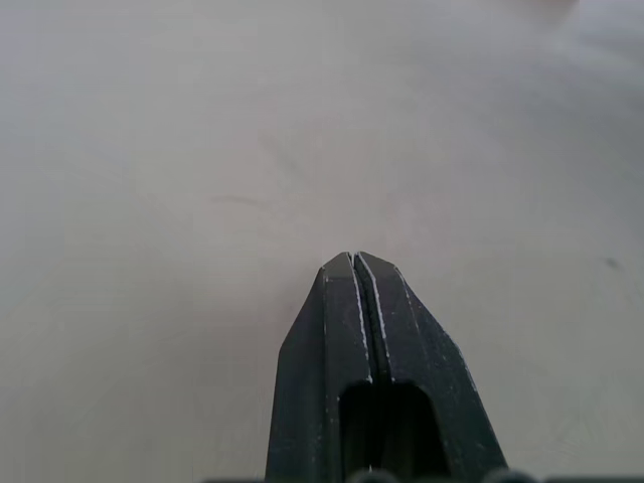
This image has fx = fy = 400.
How far does the camera sit from the spot at (472, 385)?
A: 3.5 centimeters
B: 6.0 centimeters
C: 2.1 centimeters
=> B
The spot at (300, 176) or the spot at (444, 343), which one's closer?
A: the spot at (444, 343)
B: the spot at (300, 176)
=> A
distance camera the spot at (349, 290)
A: 21.2 centimeters
B: 12.3 centimeters
C: 4.1 centimeters
D: 7.1 centimeters
=> D
Range to the spot at (371, 305)?
A: 3.6 centimeters
B: 6.9 centimeters
C: 1.9 centimeters
=> B
Determine the distance from the spot at (385, 314) to the spot at (349, 290). Report lengths in centimeters.
=> 0.8 centimeters
the depth at the spot at (385, 314)?
A: 1.7 centimeters
B: 6.7 centimeters
C: 3.3 centimeters
=> B
Report the depth value at the spot at (381, 263).
A: 4.1 centimeters
B: 15.9 centimeters
C: 8.1 centimeters
=> C
